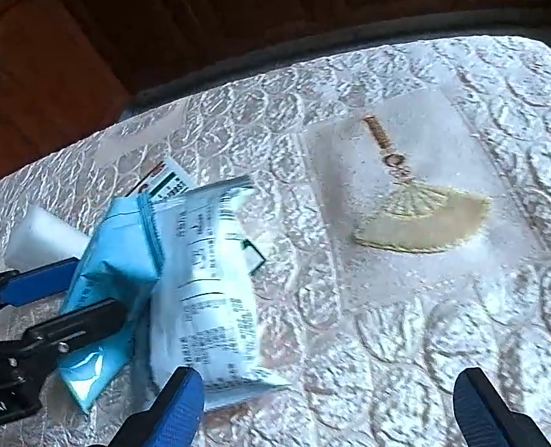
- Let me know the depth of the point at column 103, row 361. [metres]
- 0.198 metres.
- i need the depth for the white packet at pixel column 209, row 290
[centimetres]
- 16.9 centimetres.
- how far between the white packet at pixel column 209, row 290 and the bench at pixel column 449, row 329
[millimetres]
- 104 millimetres.
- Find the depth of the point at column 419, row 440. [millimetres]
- 133 millimetres.
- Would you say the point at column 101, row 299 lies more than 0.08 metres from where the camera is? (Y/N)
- Y.
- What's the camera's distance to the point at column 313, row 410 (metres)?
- 0.157 metres.
